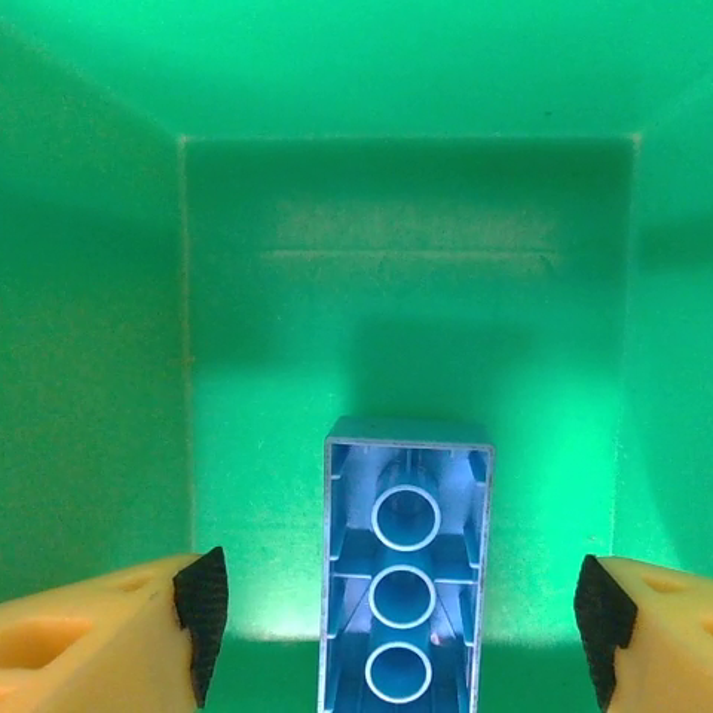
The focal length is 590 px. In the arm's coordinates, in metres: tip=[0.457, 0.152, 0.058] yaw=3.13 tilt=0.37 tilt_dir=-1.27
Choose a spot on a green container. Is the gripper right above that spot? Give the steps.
Green container: at (222, 229)
Where the gripper would land: (410, 535)
Gap right in the image ≈ -0.046 m
Gap up in the image ≈ 0.061 m
Image right, in the arm's axes = (cos(yaw), sin(yaw)) = (cos(3.13), sin(3.13)) = (-1.000, 0.012)
Image up, in the arm's axes = (-sin(yaw), cos(yaw)) = (-0.012, -1.000)
Move = gap right × image right + gap up × image up = -0.046 × (-1.000, 0.012) + 0.061 × (-0.012, -1.000) = (0.045, -0.062) m
Goal = tip + move = (0.457, 0.152) + (0.045, -0.062) = (0.502, 0.090) m
Distance to move = √(0.045² + (-0.062)²) = 0.077 m
Lined up (within 0.02 m)? 0.077 ≥ 0.02, so no
